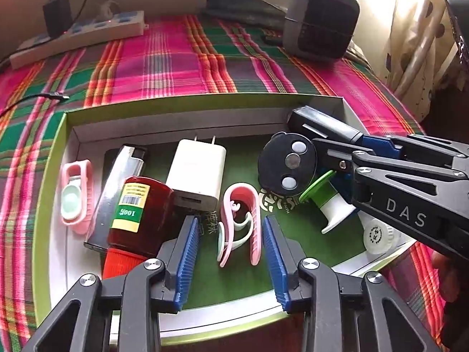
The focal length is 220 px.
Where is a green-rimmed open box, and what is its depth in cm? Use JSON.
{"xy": [61, 151], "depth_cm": 11.9}
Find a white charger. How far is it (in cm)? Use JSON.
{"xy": [195, 180], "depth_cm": 12.6}
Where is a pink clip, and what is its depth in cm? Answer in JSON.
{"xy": [241, 224], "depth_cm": 12.3}
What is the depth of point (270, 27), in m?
0.36
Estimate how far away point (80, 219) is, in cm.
10.1
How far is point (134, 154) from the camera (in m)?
0.14
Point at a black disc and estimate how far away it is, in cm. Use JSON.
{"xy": [288, 163], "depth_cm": 14.4}
